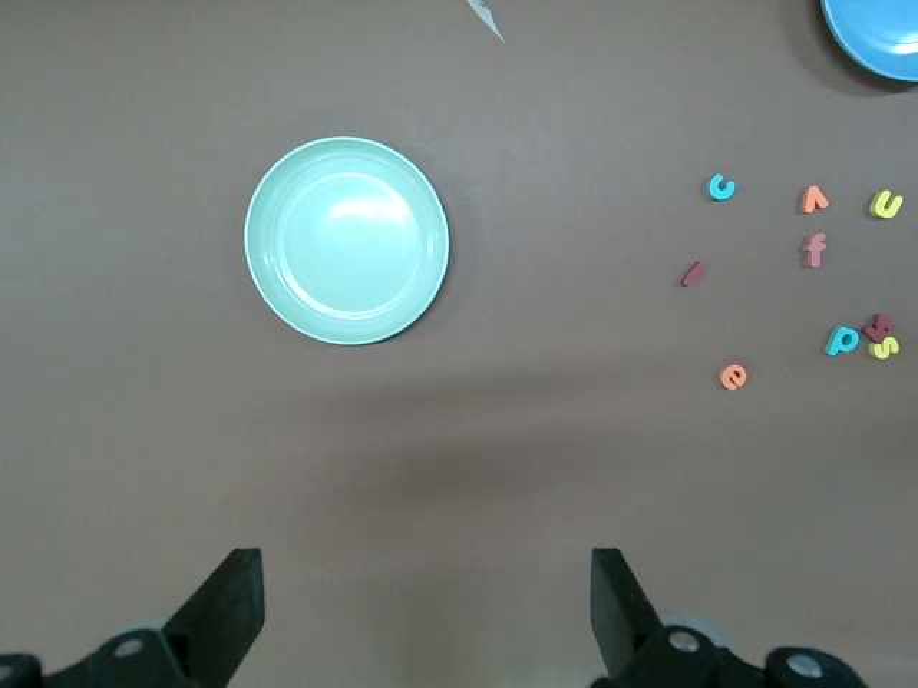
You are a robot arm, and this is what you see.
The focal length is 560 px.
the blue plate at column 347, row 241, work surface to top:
19 millimeters
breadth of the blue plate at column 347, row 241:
196 millimeters
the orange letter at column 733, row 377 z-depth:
575 millimeters
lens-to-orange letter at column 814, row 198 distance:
546 millimeters
